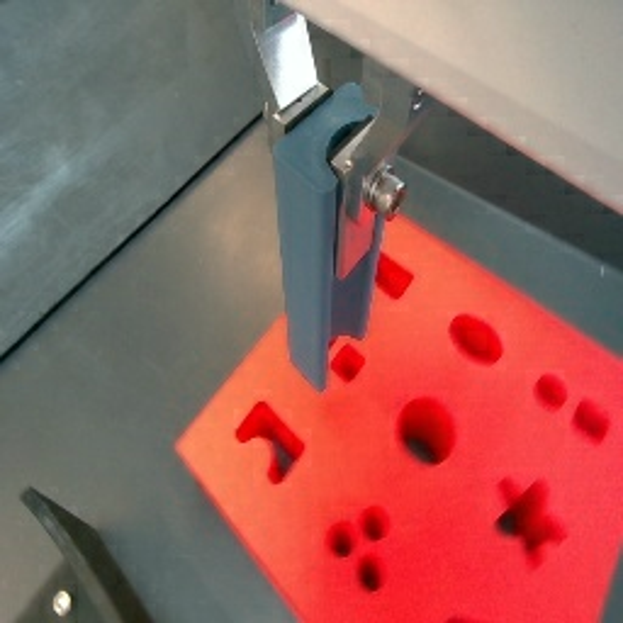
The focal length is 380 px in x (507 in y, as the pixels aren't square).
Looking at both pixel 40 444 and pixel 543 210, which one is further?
pixel 543 210

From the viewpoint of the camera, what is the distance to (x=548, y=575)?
203mm

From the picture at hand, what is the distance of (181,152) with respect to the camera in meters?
0.446

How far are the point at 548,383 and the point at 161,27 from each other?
476 millimetres

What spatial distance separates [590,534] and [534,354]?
88 mm

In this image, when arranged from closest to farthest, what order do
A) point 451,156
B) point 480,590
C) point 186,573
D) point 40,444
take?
point 480,590 → point 186,573 → point 40,444 → point 451,156

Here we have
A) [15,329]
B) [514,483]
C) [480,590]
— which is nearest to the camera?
[480,590]

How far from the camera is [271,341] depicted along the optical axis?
0.284 metres

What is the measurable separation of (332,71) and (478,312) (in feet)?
0.943

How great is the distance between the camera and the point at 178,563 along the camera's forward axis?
265 mm

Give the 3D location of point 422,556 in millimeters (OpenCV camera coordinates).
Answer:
(66, 103, 212)

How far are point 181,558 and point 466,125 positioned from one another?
387mm

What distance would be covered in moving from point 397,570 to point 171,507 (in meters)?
0.168

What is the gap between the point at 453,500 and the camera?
224mm

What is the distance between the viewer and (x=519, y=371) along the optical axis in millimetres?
258

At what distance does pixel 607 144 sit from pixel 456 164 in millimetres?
381

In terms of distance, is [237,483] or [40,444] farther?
[40,444]

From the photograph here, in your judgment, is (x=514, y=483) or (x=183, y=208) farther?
(x=183, y=208)

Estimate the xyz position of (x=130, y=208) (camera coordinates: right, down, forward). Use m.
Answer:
(-0.191, -0.085, 0.413)

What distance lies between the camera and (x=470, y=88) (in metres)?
0.067

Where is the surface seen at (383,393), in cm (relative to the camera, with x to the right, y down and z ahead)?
(5.4, 4.2, 25.9)

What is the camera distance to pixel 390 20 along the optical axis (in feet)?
0.240

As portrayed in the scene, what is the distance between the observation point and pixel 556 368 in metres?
0.256
